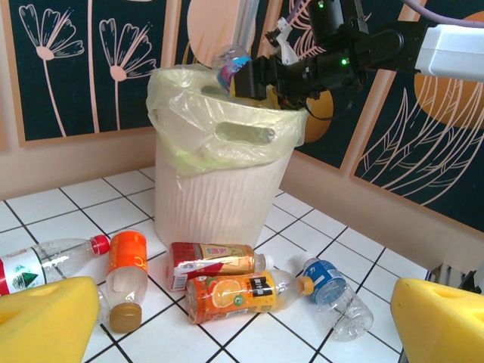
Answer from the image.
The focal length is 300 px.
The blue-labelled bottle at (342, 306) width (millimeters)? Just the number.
64
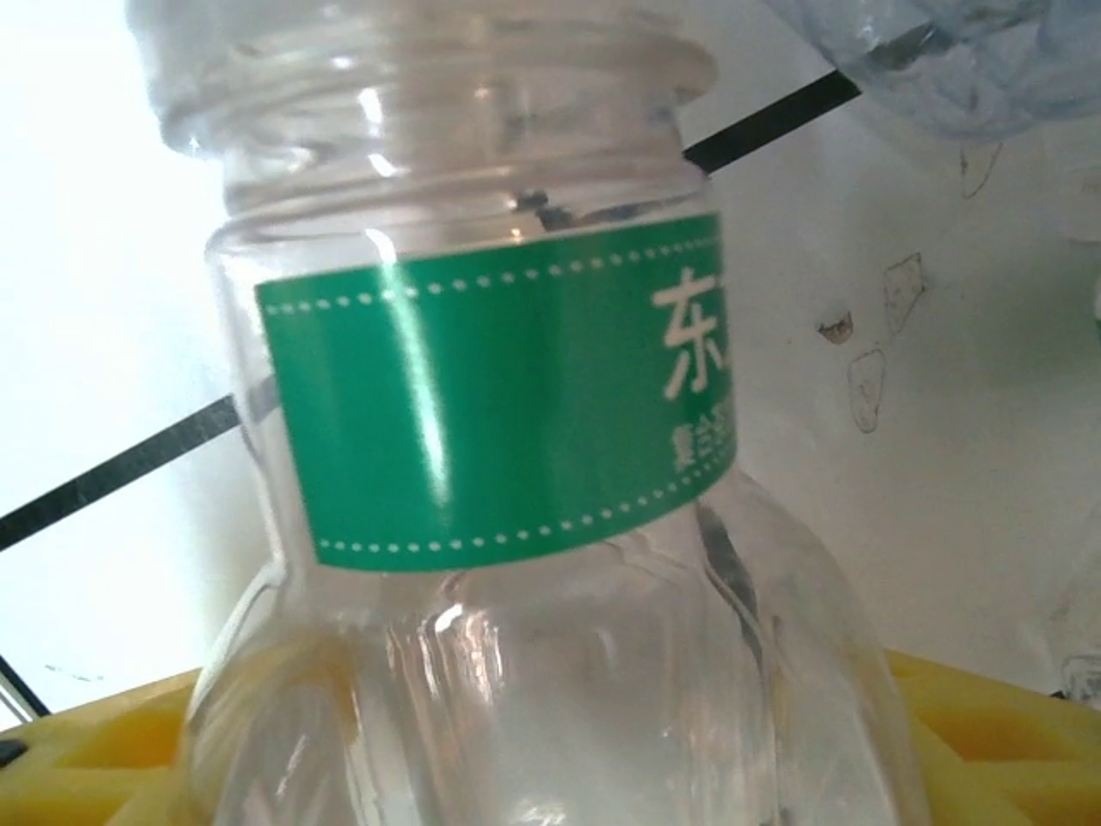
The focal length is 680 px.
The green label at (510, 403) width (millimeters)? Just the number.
30
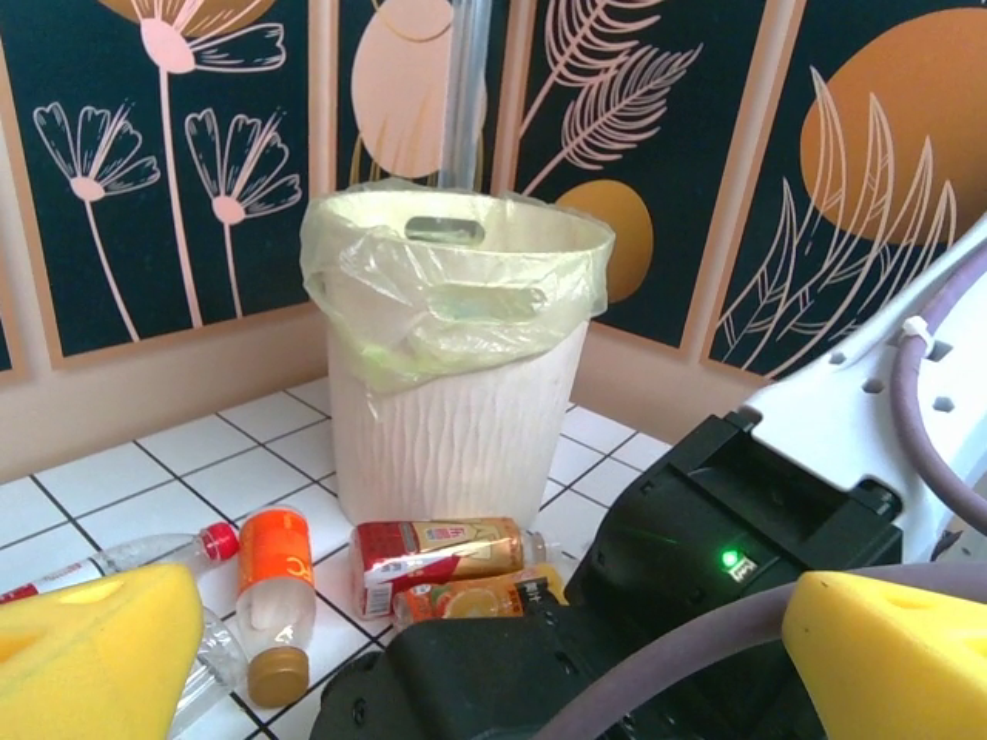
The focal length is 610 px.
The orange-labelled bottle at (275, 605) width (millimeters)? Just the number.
55
